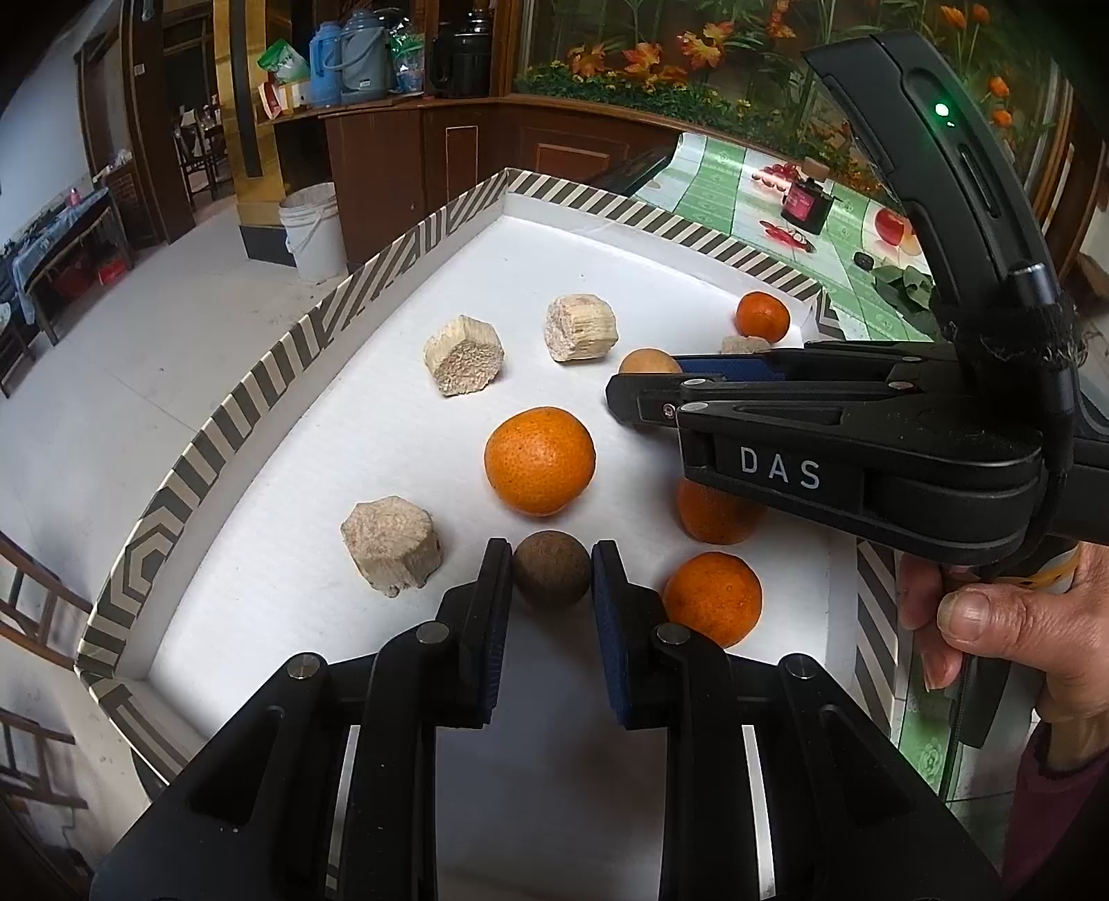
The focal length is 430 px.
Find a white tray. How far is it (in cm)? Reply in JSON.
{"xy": [236, 570], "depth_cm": 10.9}
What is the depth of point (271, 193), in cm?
133.8
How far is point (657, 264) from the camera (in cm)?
25.0
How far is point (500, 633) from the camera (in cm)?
9.0
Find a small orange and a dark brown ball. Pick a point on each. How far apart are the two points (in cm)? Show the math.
Small orange: at (540, 458), depth ≈ 12.0 cm
Dark brown ball: at (552, 570), depth ≈ 11.4 cm
Difference across the image ≈ 3.1 cm
Depth difference = 12.0 - 11.4 = 0.6 cm
Total distance = sqrt(difference across the image^2 + depth difference^2) = sqrt(3.1^2 + 0.6^2) = 3.2 cm
